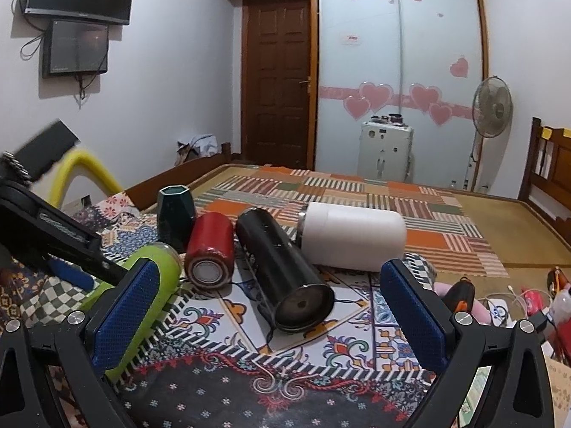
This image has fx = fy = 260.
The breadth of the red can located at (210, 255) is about 54 mm.
